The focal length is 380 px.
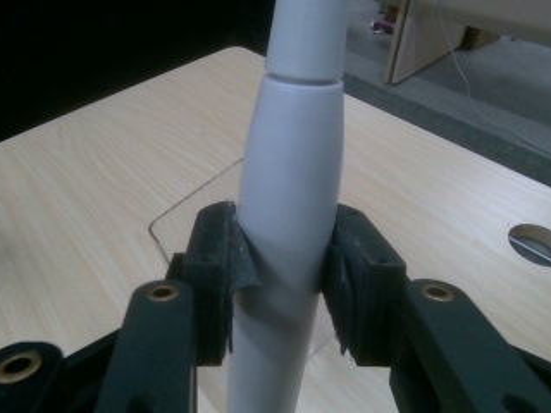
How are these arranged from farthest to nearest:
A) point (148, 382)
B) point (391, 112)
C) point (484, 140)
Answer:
point (391, 112), point (484, 140), point (148, 382)

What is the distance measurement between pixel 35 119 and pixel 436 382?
741 millimetres

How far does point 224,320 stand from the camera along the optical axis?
0.248 feet

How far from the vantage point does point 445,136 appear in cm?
139.6

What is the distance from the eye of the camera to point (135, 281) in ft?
1.087

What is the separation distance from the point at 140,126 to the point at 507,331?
45.8 centimetres

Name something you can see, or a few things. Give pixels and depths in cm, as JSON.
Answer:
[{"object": "toothbrush", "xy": [290, 198], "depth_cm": 8.4}]

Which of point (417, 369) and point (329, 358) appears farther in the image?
point (329, 358)

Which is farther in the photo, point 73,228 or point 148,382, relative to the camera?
point 73,228

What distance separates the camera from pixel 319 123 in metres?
0.079

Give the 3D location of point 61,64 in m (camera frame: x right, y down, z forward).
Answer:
(-0.370, -0.246, 0.612)

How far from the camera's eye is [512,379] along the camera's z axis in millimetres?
53

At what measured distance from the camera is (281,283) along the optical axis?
3.61 inches

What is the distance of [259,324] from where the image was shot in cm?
9.7

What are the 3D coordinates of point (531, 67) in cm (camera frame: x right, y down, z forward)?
(109.2, -59.6, 170.3)

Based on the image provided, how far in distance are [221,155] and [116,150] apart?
0.137 meters

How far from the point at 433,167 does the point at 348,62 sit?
1476 millimetres

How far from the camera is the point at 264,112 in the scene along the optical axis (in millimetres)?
81
